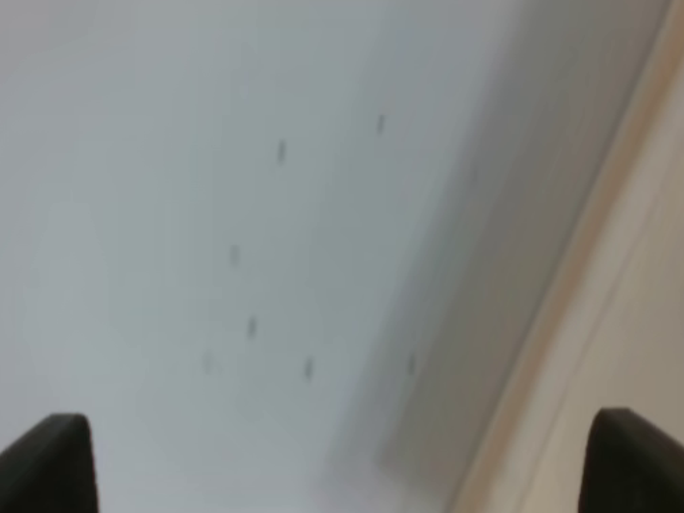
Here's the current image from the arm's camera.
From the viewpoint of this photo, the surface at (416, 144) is 231 mm away.
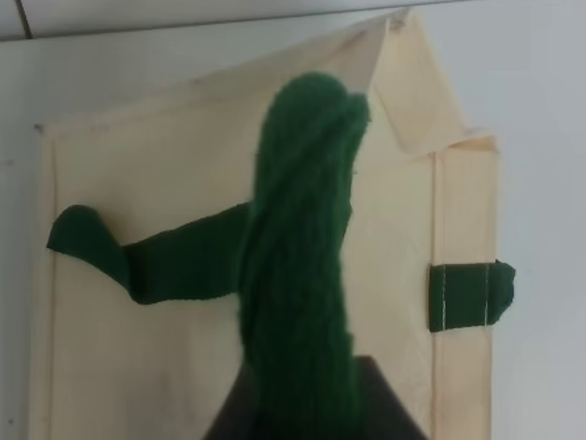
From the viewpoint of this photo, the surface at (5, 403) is 462 mm away.
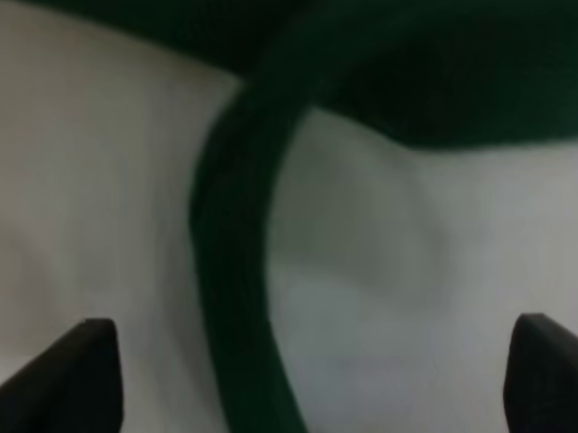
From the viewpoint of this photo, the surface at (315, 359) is 183 mm away.
